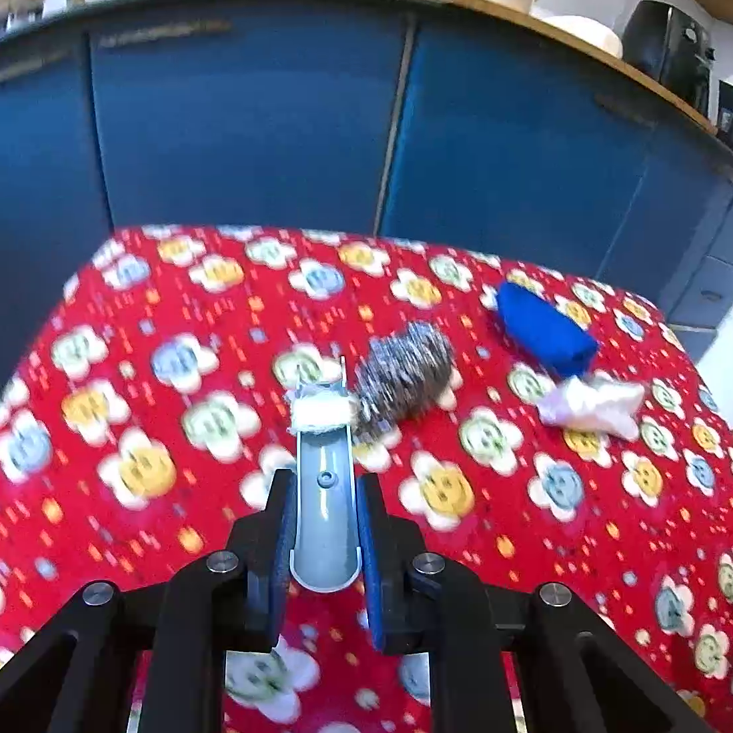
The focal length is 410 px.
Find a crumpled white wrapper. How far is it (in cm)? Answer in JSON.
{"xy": [593, 407], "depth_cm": 20.1}
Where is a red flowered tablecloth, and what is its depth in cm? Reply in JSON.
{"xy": [180, 521], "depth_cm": 17.0}
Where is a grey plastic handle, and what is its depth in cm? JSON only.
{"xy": [325, 521], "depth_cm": 11.7}
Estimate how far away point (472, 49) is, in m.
0.364
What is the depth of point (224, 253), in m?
0.307
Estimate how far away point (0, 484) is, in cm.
16.2
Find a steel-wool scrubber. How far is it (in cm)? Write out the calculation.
Pixel: (403, 377)
Endpoints: (372, 340), (418, 414)
Size in pixels = √((418 − 372)² + (414 − 340)²) = 87 px
Real size ≈ 4.5 cm
Distance from the camera = focal length × real size ÷ size in pixels = 410 × 4.5 ÷ 87 = 21.2 cm
